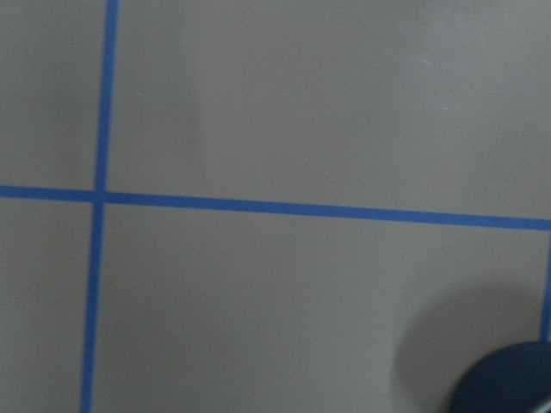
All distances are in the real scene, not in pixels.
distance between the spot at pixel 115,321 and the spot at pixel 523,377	33 cm
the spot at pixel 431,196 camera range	35 cm
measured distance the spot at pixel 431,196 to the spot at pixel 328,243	10 cm
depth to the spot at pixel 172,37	33 cm
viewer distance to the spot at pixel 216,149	34 cm
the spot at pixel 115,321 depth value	34 cm
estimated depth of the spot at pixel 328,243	35 cm
